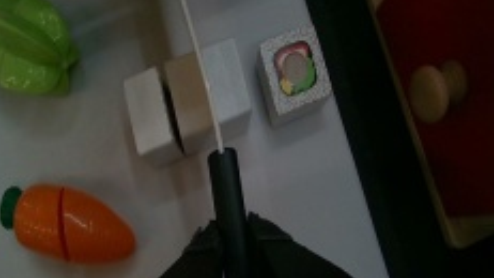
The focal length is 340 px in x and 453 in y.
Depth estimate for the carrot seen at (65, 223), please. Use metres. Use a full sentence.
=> Seen from the camera, the carrot seen at (65, 223) lies at a depth of 0.242 metres.
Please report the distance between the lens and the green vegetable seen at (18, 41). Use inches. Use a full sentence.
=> The estimated depth of the green vegetable seen at (18, 41) from the camera is 10.0 inches.
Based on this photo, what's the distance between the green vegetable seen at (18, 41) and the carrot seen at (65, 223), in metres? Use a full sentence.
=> The distance from the green vegetable seen at (18, 41) to the carrot seen at (65, 223) is 0.111 metres.
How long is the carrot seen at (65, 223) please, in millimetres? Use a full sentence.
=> At full length, the carrot seen at (65, 223) measures close to 107 millimetres.
